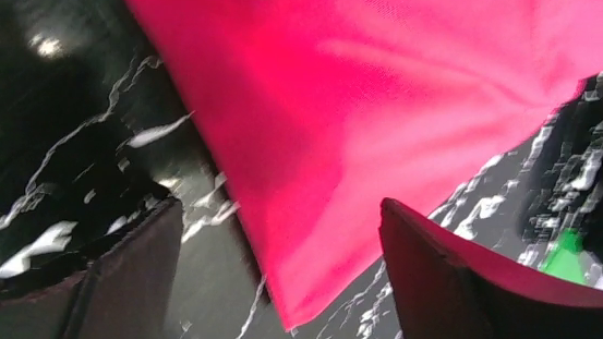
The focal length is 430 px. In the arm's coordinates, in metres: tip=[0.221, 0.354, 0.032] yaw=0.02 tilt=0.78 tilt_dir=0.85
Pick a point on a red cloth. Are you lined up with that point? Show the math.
Red cloth: pixel (360, 43)
Going straight down, the gripper lands at: (249, 191)
Offset right in the image ≈ 0.038 m
Offset up in the image ≈ 0.054 m
Image right, in the arm's axes = (cos(yaw), sin(yaw)) = (cos(0.02), sin(0.02)) = (1.000, 0.020)
Image up, in the arm's axes = (-sin(yaw), cos(yaw)) = (-0.020, 1.000)
Move = offset right · image right + offset up · image up = 0.038 · (1.000, 0.020) + 0.054 · (-0.020, 1.000) = (0.037, 0.055) m
New position = tip + move = (0.221, 0.354) + (0.037, 0.055) = (0.258, 0.409) m
Distance to move = √(0.037² + 0.055²) = 0.066 m
Lined up (within 0.02 m)? 0.066 ≥ 0.02, so no
